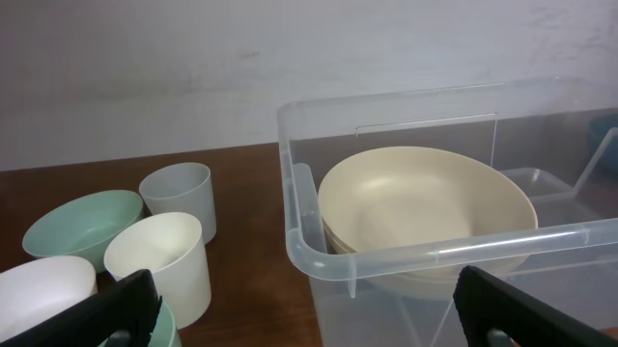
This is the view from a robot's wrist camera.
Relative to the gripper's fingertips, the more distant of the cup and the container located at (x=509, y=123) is the container.
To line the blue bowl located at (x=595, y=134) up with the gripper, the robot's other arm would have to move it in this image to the left.
